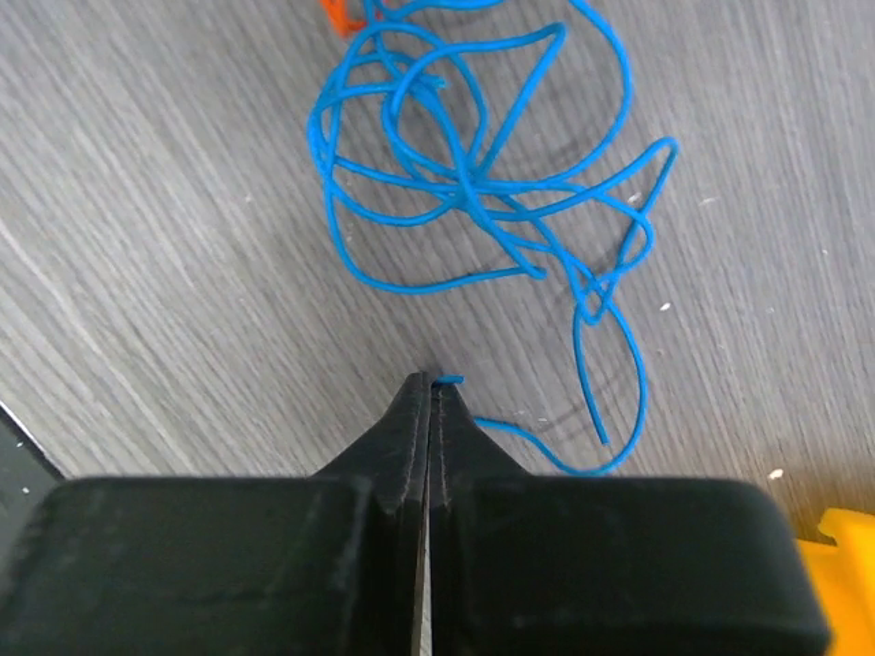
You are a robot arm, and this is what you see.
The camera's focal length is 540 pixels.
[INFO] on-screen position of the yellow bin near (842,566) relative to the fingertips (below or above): below
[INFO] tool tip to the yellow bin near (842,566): 0.130 m
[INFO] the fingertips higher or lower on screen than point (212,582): higher
